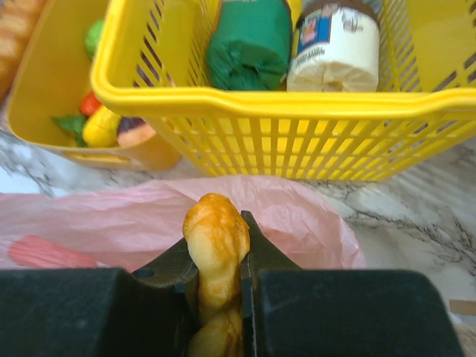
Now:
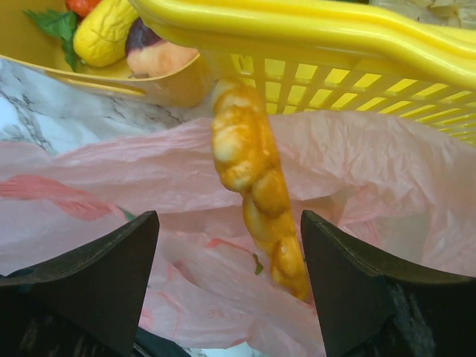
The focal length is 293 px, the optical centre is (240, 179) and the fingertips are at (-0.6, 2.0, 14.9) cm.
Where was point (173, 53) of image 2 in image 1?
[149, 132]
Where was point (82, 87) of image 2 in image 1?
[86, 162]
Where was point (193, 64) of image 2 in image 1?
[157, 135]
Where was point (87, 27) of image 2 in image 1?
[91, 122]
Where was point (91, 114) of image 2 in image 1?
[93, 183]
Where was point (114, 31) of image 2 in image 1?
[110, 122]
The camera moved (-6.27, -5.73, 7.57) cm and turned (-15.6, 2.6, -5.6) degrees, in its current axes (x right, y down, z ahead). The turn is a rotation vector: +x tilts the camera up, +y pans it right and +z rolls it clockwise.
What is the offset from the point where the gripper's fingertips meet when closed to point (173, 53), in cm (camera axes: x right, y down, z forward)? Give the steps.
In image 1: (149, 132)
Lens distortion: small
Without the rotation = (149, 132) rotated by (15.6, -2.6, 5.6) degrees = (135, 32)
Shift in x = 135 - 173 = -38 px
Pixels from centre = 135 - 240 = -105 px
Depth = (focal length × move right - pixels from centre × move ahead) / shift = (293 × (-6.27) - (-105) × 7.57) / (-38) = (-1837.11 - (-794.85)) / (-38) = -1042.26 / (-38) = 27.4 cm
Right of the camera = (x - centre x) × depth / focal length = (173 - 240) × 27.4 / 293 = -6.3 cm
Down from the camera = (y - centre y) × depth / focal length = (53 - 179) × 27.4 / 293 = -11.8 cm
From the fingertips = (right, down, depth) - fingertips = (-6.3, -11.8, 27.4) - (-0.6, 2.0, 14.9) = (-5.7, -13.8, 12.5) cm
Between the fingers? no
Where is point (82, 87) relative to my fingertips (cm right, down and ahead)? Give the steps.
In image 1: (86, 162)
Lens distortion: small
Without the rotation = (86, 162) rotated by (15.6, -2.6, 5.6) degrees = (65, 60)
Shift in y = 60 - 87 = -27 px
Pixels from centre = 60 - 179 = -119 px
Depth = (focal length × move down - pixels from centre × move ahead) / shift = (293 × (-5.73) - (-119) × 7.57) / (-27) = (-1678.89 - (-900.83)) / (-27) = -778.06 / (-27) = 28.8 cm
Right of the camera ≈ -15.6 cm
Down from the camera ≈ -9.2 cm
From the fingertips = (right, down, depth) - fingertips = (-15.6, -9.2, 28.8) - (-0.6, 2.0, 14.9) = (-15.0, -11.2, 13.9) cm
Between the fingers? no
